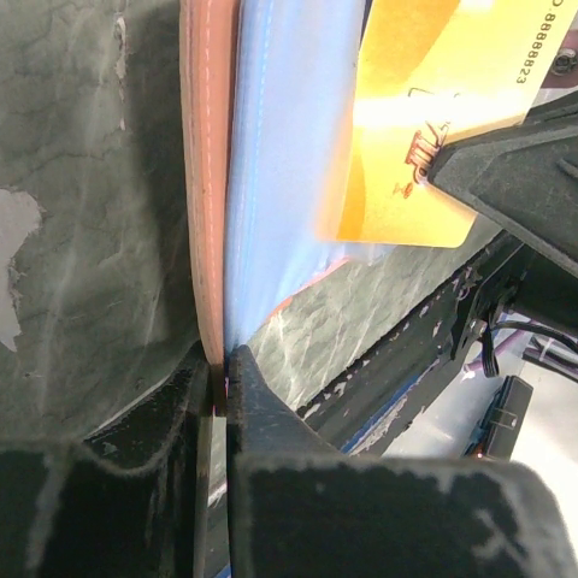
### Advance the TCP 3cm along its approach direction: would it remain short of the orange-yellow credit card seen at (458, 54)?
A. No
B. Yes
B

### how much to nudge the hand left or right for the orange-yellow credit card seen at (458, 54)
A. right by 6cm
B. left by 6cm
A

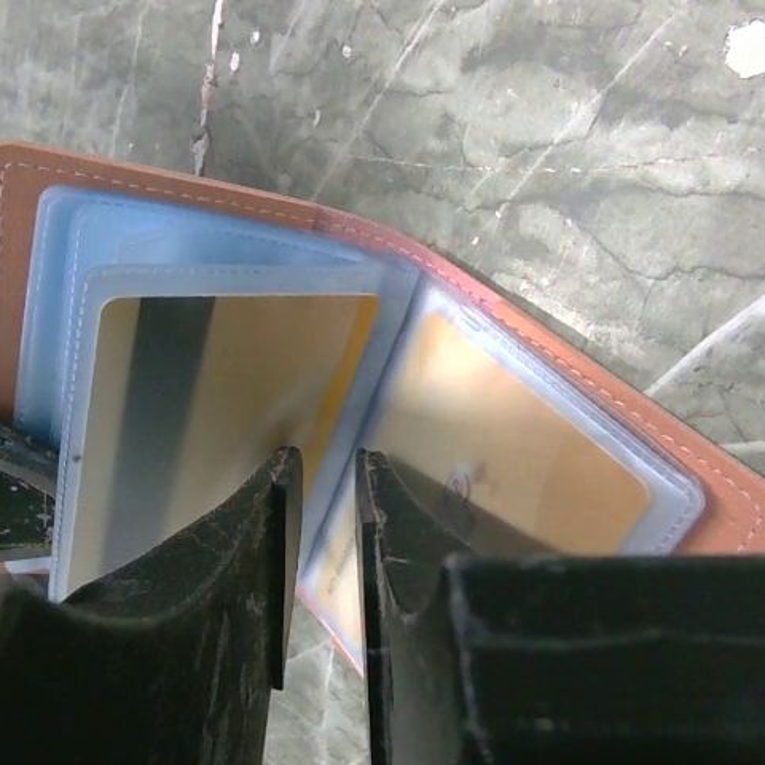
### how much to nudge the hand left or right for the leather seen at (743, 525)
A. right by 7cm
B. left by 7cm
A

